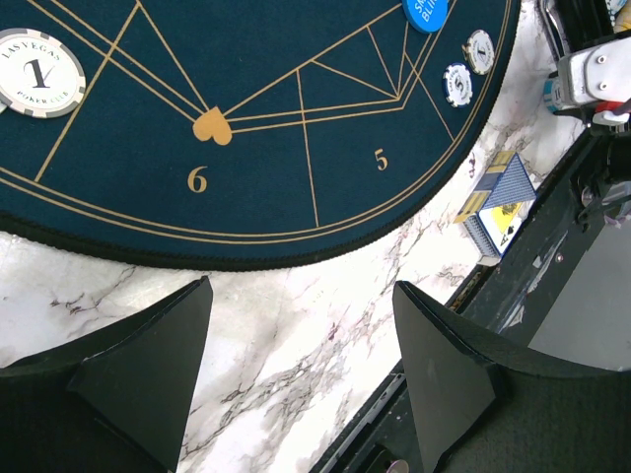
Along the gripper's pointing direction, the blue-edged chip at column 426, row 15 lies ahead of the fingertips by 27 cm.
Along the gripper's pointing direction, the whitish poker chip at column 42, row 78 lies ahead of the fingertips by 10 cm.
Relative to the end effector, the blue-edged chip at column 426, row 15 falls on the right.
